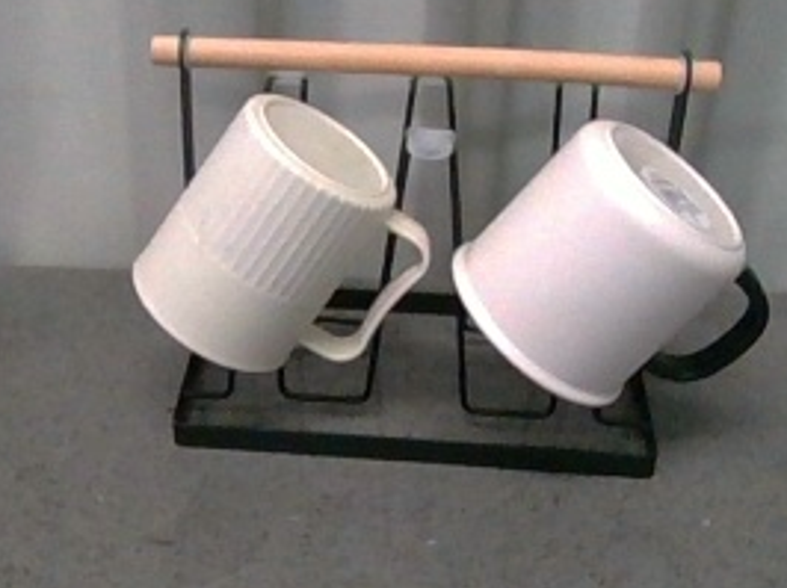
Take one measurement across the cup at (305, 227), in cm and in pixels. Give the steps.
Real size ≈ 11.4 cm
Endpoints: (210, 361), (365, 144)
Size in the image = √((365 − 210)² + (361 − 144)²) = 267 px
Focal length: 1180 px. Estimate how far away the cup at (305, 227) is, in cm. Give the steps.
Distance from the camera = focal length × real size ÷ size in the image = 1180 × 11.4 ÷ 267 = 50.4 cm
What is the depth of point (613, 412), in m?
0.57
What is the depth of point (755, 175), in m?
0.68
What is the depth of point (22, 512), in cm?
51.6
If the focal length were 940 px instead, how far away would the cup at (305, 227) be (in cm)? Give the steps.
Distance from the camera = focal length × real size ÷ size in the image = 940 × 11.4 ÷ 267 = 40.1 cm
